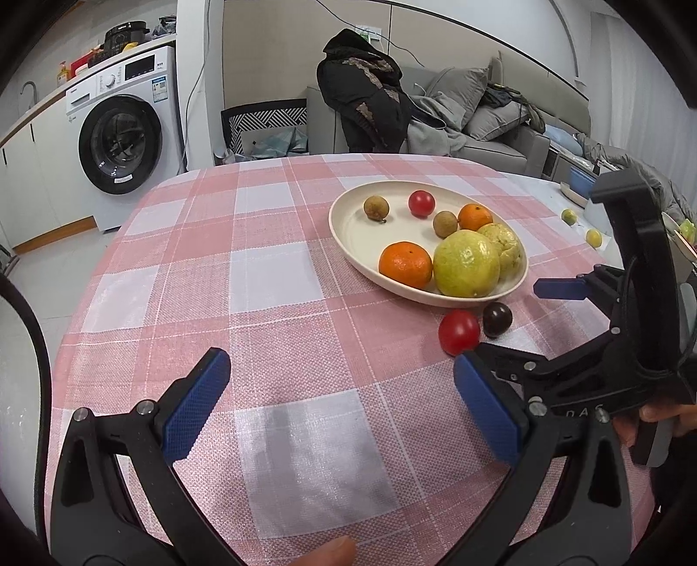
Looking at the spot at pixel [308, 95] and the spot at pixel [158, 242], what sits nearer the lens is the spot at pixel [158, 242].
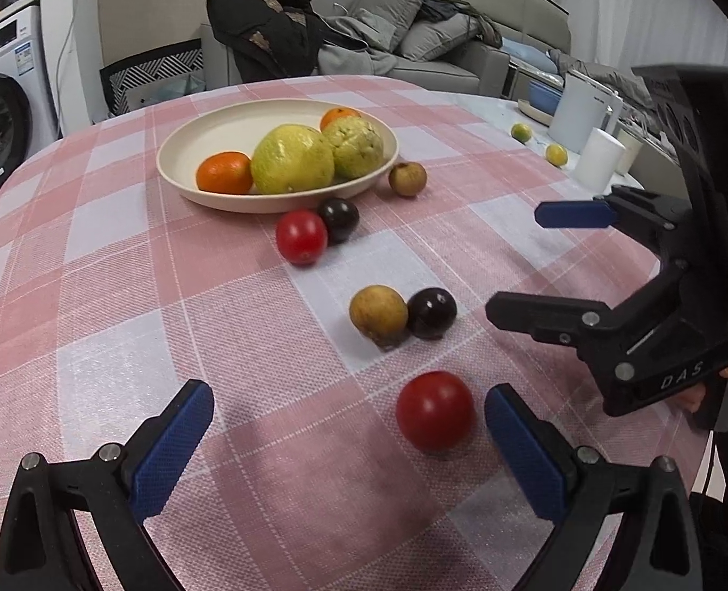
Looking at the spot at pixel [613, 362] and the spot at pixel [199, 229], what sits nearer the lens is the spot at pixel [613, 362].
